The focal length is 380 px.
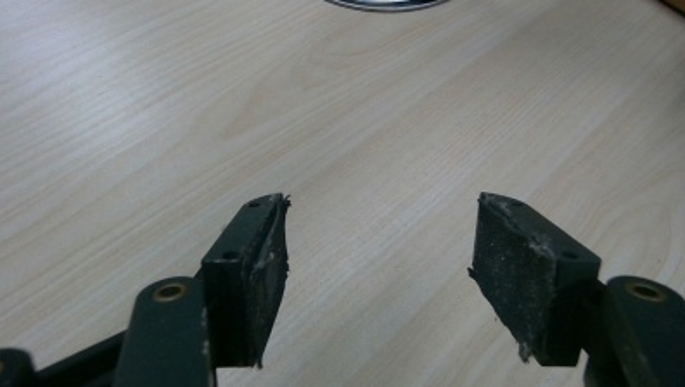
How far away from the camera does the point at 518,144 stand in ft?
0.655

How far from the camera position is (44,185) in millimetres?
186

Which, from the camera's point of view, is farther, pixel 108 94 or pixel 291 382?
pixel 108 94

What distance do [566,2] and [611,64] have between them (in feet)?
0.232

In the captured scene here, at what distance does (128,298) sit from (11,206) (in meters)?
0.080

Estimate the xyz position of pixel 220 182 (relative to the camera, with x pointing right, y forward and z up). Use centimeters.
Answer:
(-6.0, 18.8, 0.6)

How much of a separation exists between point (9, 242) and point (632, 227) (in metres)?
0.284

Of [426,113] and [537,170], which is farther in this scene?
[426,113]

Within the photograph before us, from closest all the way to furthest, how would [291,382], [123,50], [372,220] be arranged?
[291,382], [372,220], [123,50]

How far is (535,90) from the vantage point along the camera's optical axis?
222 millimetres

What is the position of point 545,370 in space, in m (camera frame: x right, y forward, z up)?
(0.077, 0.140, -0.067)

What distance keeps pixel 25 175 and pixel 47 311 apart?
78mm

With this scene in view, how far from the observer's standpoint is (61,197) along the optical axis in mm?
182

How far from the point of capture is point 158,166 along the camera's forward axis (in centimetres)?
19.3

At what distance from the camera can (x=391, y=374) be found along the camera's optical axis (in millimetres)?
141

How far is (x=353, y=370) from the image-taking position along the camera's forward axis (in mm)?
142

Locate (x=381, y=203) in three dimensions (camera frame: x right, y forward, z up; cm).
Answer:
(1.9, 18.1, -0.5)

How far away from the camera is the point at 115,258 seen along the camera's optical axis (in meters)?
0.166

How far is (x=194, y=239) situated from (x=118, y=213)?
4.1 cm

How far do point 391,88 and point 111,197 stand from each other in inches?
6.30

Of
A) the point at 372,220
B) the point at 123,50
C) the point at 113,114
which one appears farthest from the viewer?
the point at 123,50

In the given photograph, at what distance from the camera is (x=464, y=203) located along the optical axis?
18.1 centimetres
